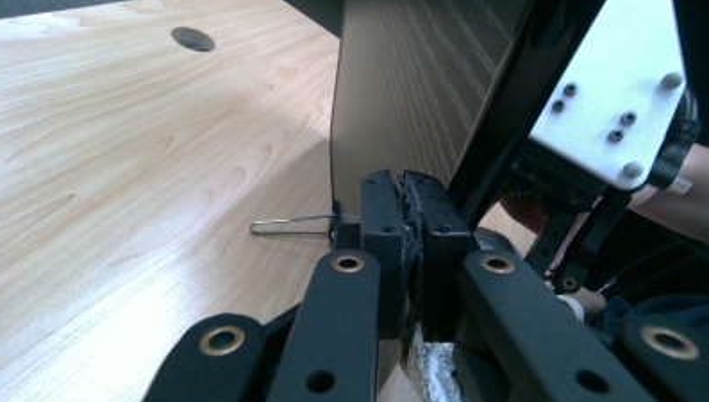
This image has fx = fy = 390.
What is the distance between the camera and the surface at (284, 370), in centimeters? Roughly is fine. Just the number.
5
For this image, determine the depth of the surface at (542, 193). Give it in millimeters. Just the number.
189
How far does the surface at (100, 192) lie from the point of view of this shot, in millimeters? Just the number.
280
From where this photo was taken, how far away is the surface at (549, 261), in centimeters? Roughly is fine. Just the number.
19
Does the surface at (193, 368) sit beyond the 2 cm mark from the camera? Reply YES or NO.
YES
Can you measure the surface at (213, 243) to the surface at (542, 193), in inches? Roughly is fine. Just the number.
9
